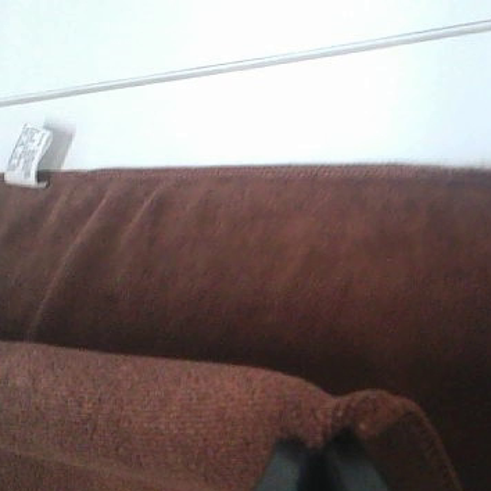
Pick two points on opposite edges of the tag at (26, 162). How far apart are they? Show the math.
Physical size ≈ 2.9 cm
Endpoints: (24, 186), (32, 124)
Size in the image = √((32 − 24)² + (186 − 124)²) = 63 px
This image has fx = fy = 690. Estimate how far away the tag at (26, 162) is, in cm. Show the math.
Depth = focal length × physical size ÷ size in the image = 690 × 2.9 ÷ 63 = 31.8 cm
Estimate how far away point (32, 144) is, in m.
0.33
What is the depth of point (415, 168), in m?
0.23
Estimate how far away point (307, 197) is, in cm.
24.9
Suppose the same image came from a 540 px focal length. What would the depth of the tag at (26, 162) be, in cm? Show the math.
Depth = focal length × physical size ÷ size in the image = 540 × 2.9 ÷ 63 = 24.9 cm
